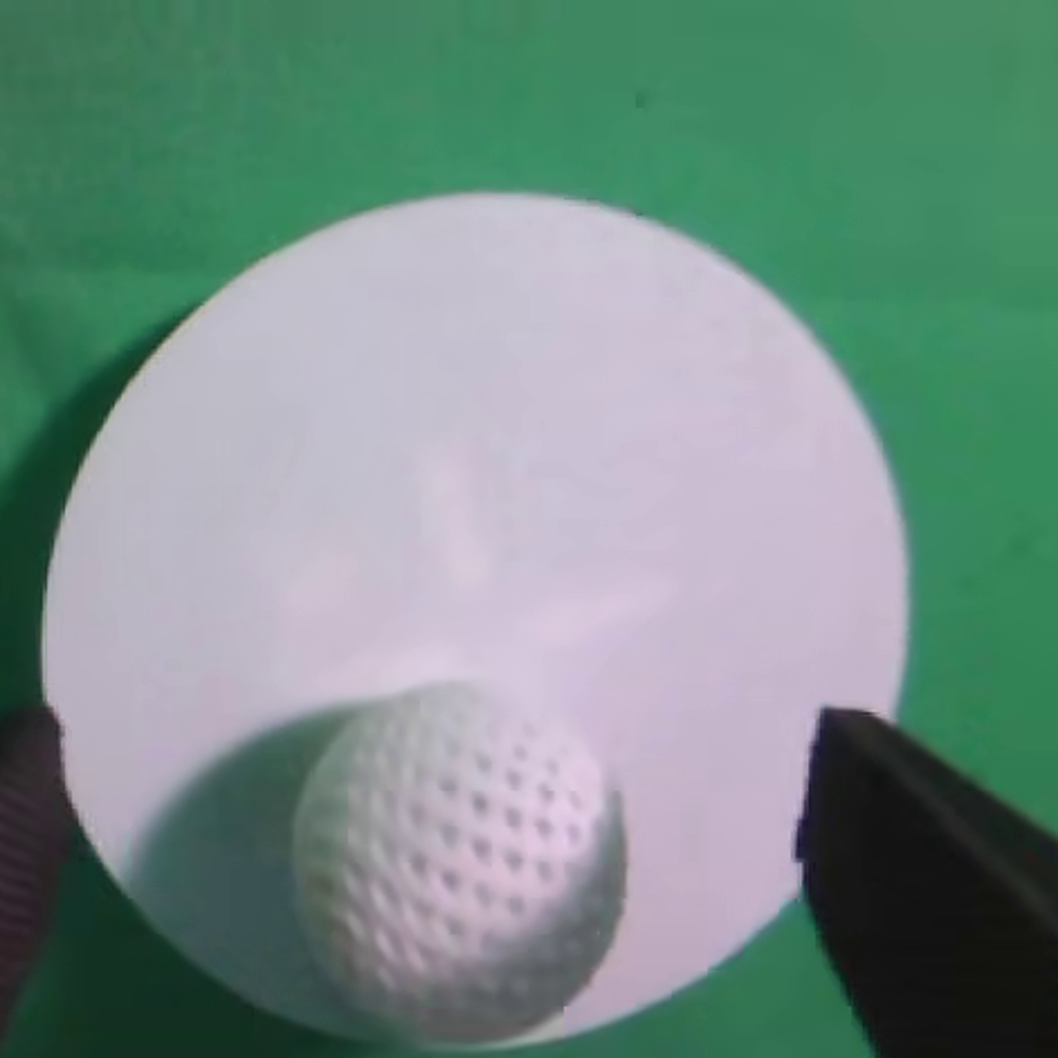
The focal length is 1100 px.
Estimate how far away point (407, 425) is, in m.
0.15
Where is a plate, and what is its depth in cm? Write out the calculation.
Location: (477, 450)
Edges: (49, 582), (904, 650)
Size in the image = sqrt((904 - 49)^2 + (650 - 582)^2) = 858 px
True size ≈ 12.1 cm
Depth = focal length * true size / size in the image = 1100 * 12.1 / 858 = 15.5 cm
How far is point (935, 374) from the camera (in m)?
0.16
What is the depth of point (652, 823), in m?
0.16
